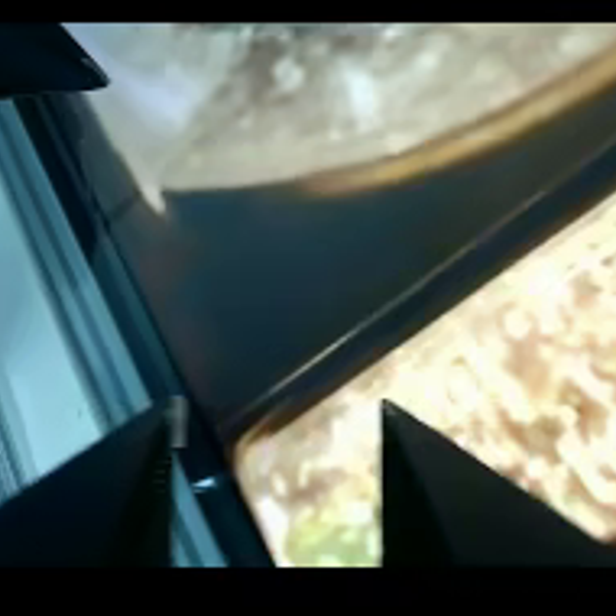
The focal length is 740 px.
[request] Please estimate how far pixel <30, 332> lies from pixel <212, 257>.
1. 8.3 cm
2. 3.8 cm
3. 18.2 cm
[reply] 3
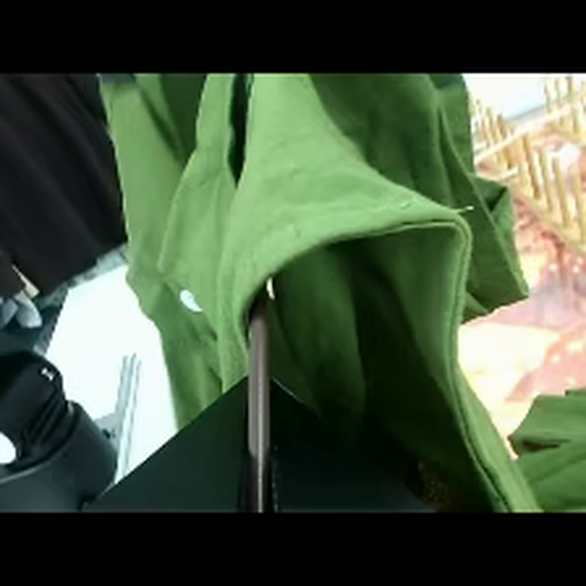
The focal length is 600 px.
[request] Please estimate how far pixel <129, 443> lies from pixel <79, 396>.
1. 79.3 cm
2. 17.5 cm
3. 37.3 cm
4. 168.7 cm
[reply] 2
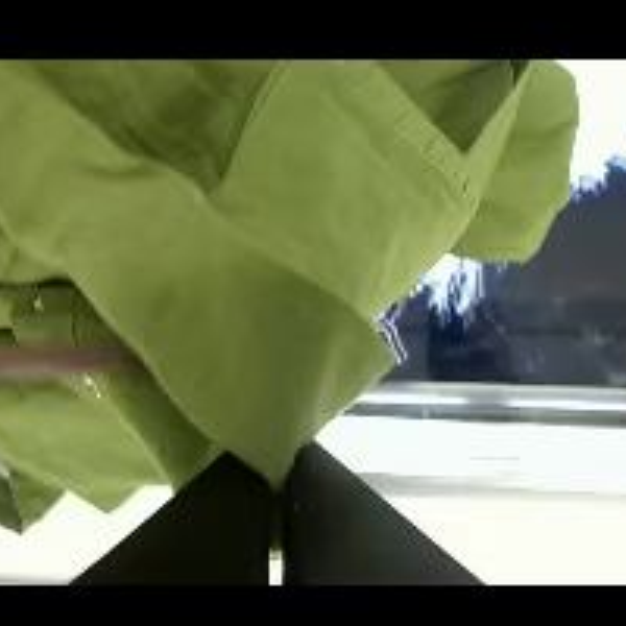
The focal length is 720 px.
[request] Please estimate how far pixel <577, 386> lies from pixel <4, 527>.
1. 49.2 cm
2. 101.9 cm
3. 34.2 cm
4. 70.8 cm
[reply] 3
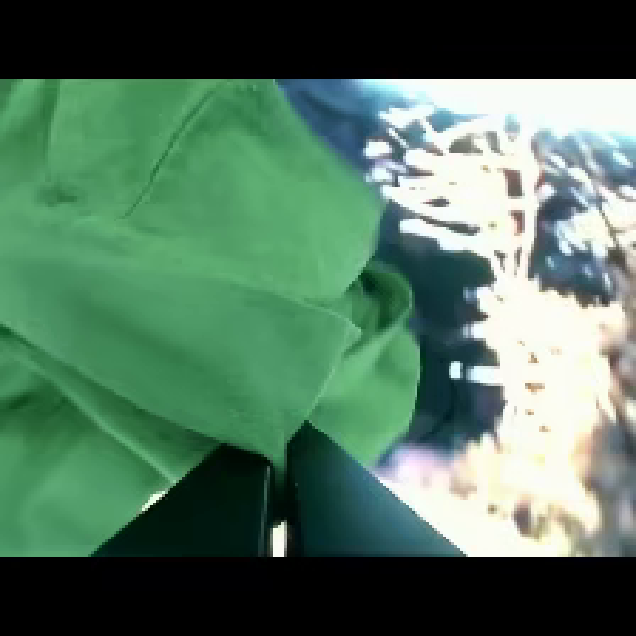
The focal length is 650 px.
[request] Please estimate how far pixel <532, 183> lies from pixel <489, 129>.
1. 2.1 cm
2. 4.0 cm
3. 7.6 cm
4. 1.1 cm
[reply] 2
